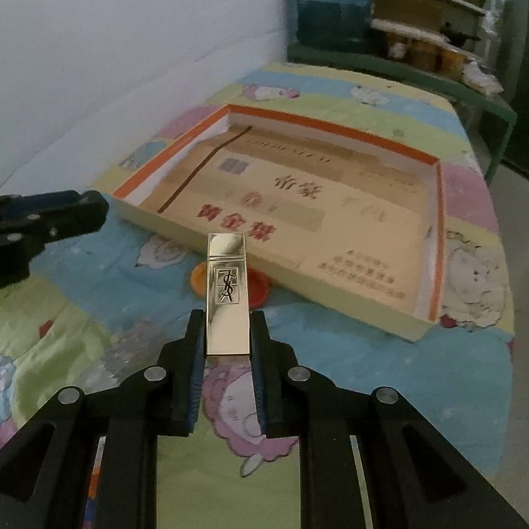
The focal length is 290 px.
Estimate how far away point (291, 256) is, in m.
0.234
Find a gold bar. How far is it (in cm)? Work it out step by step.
Location: (228, 316)
Edge pixels: (207, 294), (247, 294)
Size in pixels = 247 − 207 = 40 px
Actual size ≈ 1.7 cm
Distance from the camera = focal length × actual size ÷ size in pixels = 290 × 1.7 ÷ 40 = 12.3 cm
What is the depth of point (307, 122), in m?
0.339
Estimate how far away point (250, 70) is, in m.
0.612
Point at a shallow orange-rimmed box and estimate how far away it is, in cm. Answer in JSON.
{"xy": [410, 325], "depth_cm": 16.1}
